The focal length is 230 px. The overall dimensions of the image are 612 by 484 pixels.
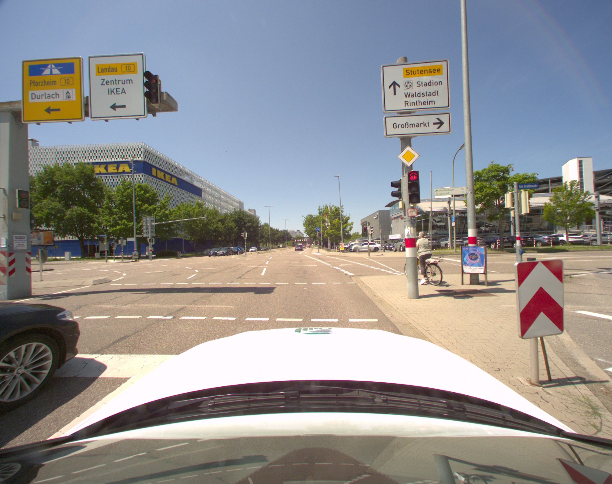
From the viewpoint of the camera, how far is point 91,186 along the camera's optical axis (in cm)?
4641

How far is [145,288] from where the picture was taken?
8030 mm

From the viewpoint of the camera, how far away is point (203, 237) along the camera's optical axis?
209 ft

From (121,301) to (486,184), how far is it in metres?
24.8

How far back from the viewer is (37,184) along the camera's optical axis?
139 ft

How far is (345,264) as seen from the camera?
15.2m

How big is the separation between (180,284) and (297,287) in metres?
4.68

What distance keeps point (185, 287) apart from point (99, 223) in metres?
49.6

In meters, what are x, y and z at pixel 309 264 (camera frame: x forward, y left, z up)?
(15.72, 0.06, -1.59)

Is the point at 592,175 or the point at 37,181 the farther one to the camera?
the point at 592,175

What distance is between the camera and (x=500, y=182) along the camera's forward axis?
63.0 ft

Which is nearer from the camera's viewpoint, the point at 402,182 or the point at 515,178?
the point at 402,182

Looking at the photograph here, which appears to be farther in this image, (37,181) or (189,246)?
(189,246)

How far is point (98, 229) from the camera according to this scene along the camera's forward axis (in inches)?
1648

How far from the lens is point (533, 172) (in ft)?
60.6

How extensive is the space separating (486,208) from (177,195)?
80296 mm

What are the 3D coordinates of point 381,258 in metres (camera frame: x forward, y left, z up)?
(18.69, -5.85, -1.47)

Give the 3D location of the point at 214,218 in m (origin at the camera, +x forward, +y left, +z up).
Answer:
(56.78, 23.88, 5.41)

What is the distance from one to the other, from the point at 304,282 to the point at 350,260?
31.7 ft

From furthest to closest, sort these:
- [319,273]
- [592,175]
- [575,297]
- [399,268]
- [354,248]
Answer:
[592,175] > [354,248] > [399,268] > [319,273] > [575,297]

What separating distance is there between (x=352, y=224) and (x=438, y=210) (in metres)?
18.8

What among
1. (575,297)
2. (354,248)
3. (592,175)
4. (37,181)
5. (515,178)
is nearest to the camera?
(575,297)

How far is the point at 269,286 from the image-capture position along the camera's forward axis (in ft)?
26.0
